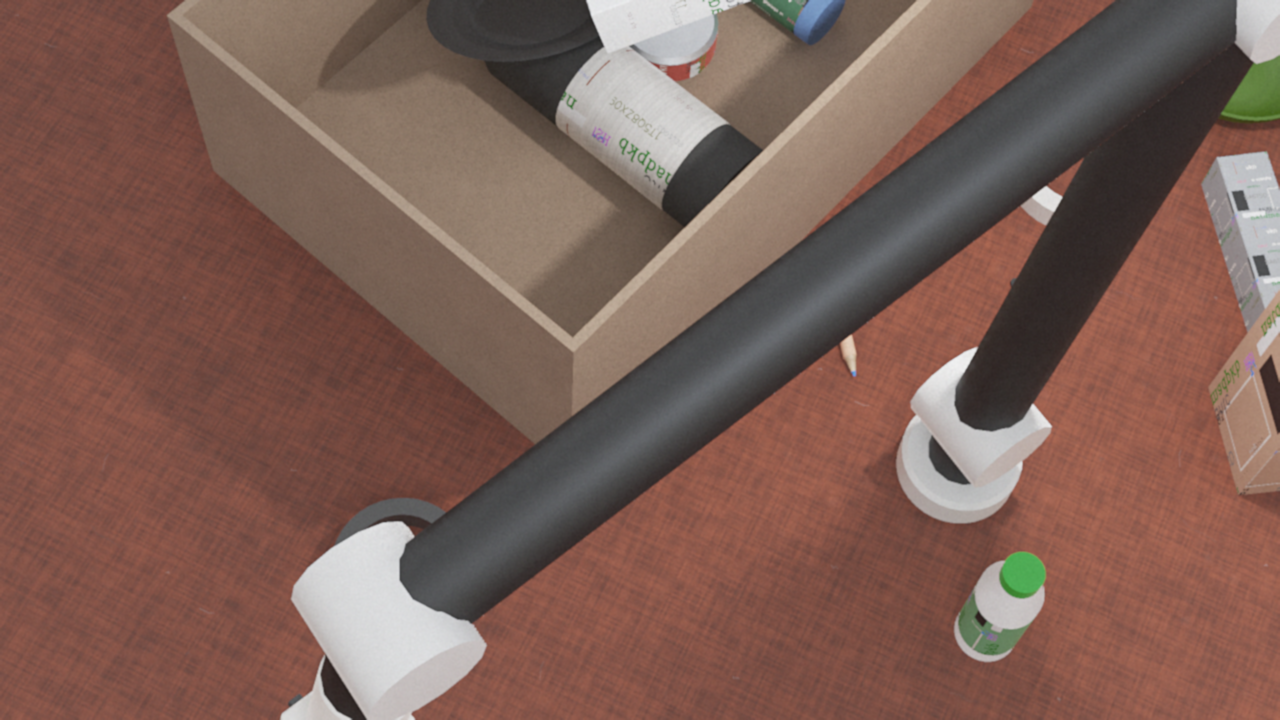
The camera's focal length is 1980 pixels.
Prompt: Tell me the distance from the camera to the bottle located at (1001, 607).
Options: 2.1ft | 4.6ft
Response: 4.6ft

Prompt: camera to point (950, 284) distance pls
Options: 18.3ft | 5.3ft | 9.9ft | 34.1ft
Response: 5.3ft

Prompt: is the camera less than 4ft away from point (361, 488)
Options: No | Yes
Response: No

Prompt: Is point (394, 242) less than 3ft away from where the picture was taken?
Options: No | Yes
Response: No

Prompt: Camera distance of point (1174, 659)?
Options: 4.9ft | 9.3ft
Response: 4.9ft

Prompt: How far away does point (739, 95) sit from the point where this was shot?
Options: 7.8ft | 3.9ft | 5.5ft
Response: 5.5ft

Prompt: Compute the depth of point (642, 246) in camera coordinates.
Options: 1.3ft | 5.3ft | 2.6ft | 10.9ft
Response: 5.3ft

